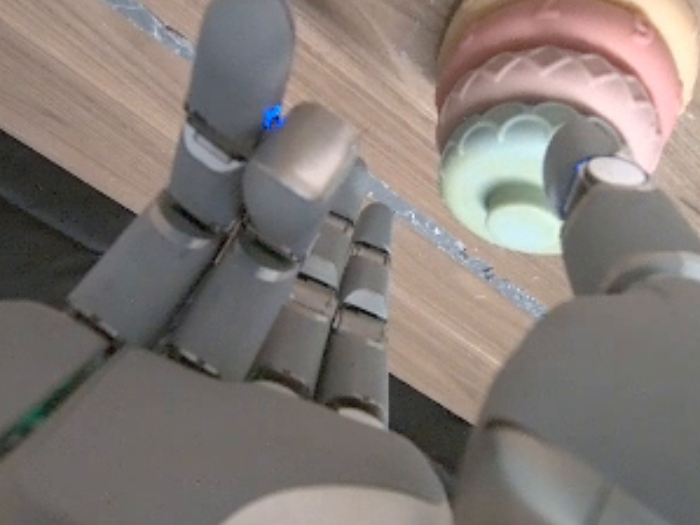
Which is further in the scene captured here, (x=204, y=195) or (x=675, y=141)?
(x=675, y=141)

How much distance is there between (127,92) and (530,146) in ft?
0.90

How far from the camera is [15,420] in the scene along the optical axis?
6.0 centimetres

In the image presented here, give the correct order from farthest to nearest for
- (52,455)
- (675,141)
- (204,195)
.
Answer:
(675,141) → (204,195) → (52,455)

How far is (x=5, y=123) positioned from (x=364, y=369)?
1.495ft

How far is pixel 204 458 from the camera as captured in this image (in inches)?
2.41

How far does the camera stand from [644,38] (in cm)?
16.4

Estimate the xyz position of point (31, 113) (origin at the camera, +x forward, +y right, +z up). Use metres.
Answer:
(0.406, -0.257, 0.111)

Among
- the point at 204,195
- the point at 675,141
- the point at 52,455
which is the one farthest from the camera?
the point at 675,141

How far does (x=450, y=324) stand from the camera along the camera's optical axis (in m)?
0.45

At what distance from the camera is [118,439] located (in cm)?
6.0

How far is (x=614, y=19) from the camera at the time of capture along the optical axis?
164mm

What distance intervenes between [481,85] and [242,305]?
0.383 ft

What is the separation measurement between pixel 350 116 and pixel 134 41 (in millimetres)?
131

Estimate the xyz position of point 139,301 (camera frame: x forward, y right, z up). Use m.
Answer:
(0.087, -0.036, -0.006)

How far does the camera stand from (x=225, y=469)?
0.200 ft

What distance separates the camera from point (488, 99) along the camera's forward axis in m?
0.17

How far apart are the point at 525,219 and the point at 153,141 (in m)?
0.29

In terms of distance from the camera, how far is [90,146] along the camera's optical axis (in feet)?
1.36

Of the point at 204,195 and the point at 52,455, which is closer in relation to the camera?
the point at 52,455

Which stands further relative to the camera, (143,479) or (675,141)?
(675,141)

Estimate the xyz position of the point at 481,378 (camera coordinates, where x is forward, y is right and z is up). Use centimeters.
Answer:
(52.1, 12.7, -10.5)
